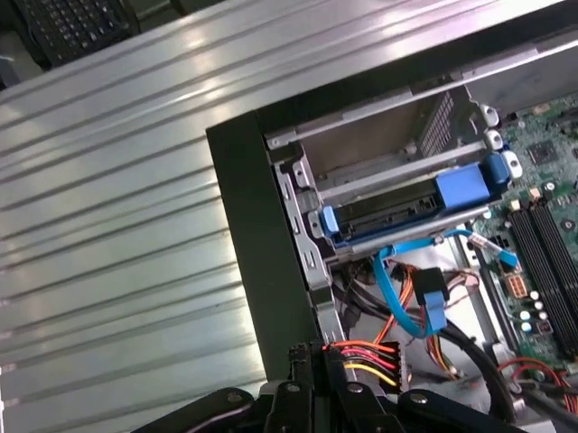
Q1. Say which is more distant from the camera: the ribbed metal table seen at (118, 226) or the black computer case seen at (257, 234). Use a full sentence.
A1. Between the ribbed metal table seen at (118, 226) and the black computer case seen at (257, 234), the more distant from the lens is the ribbed metal table.

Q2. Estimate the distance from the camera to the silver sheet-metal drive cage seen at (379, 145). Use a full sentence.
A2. The silver sheet-metal drive cage seen at (379, 145) has a depth from the camera of 355 millimetres.

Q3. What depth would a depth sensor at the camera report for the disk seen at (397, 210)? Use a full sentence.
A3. The scene depth at the disk seen at (397, 210) is 225 millimetres.

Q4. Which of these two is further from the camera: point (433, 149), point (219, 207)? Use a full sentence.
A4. Ranking point (433, 149) and point (219, 207) by depth, the farther comes out as point (219, 207).

